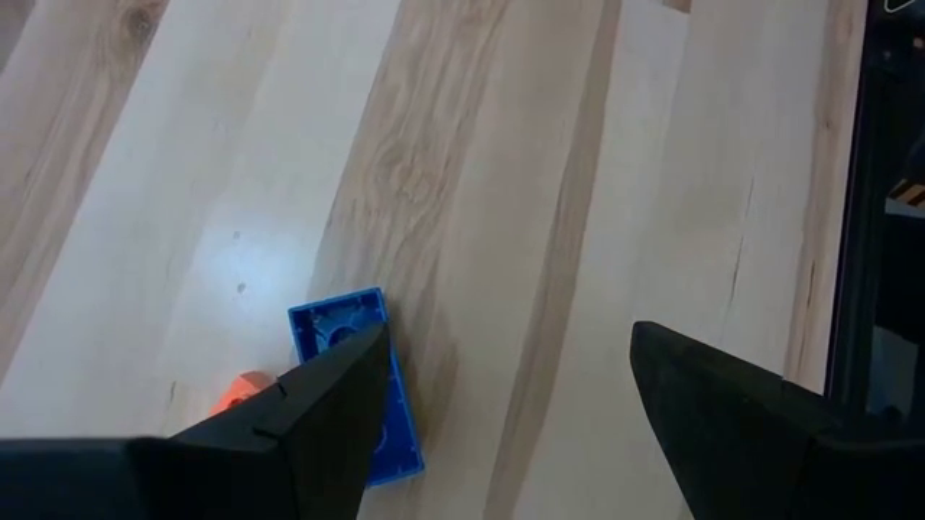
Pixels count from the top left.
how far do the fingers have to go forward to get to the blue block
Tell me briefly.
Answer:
Approx. 4.9 cm.
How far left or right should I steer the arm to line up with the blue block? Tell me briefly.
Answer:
5.9 cm to the left, more or less.
